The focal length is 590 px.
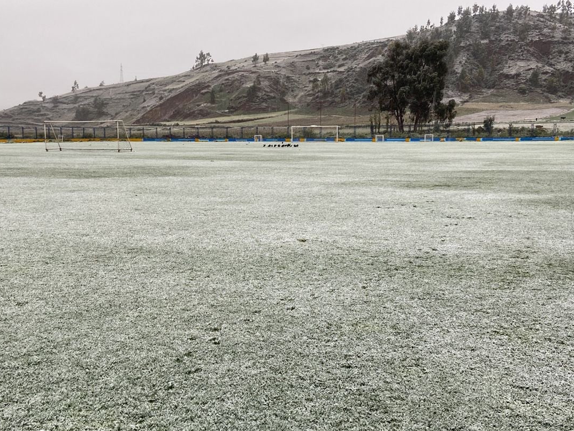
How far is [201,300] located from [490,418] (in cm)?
187

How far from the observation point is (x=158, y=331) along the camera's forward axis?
114 inches

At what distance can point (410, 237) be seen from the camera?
557 centimetres

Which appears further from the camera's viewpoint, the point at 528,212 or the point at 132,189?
the point at 132,189

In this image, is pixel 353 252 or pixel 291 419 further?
pixel 353 252

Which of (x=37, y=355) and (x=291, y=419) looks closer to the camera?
(x=291, y=419)

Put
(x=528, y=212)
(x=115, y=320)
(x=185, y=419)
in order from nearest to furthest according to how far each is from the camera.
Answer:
(x=185, y=419) < (x=115, y=320) < (x=528, y=212)

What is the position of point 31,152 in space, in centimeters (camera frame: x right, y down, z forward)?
(-1281, -313, 2930)

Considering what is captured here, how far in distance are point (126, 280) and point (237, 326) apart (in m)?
1.26

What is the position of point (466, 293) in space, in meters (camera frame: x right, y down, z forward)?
(1.10, 0.48, 3.63)

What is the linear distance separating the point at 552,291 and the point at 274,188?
6.92 m

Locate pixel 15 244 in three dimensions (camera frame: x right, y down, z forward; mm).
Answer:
(-2375, 253, 5100)

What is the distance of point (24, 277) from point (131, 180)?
27.5 feet

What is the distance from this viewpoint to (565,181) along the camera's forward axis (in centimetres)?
1166

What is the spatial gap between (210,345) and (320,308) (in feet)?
2.63

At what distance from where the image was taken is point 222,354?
2615mm

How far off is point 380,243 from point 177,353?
298 centimetres

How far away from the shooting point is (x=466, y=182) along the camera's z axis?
1158cm

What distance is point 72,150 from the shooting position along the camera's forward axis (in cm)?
3554

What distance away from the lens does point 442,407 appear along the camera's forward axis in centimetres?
213

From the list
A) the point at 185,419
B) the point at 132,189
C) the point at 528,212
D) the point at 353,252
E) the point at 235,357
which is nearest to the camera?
the point at 185,419

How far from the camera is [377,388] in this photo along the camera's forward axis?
7.48ft

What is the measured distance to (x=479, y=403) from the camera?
2.16 m
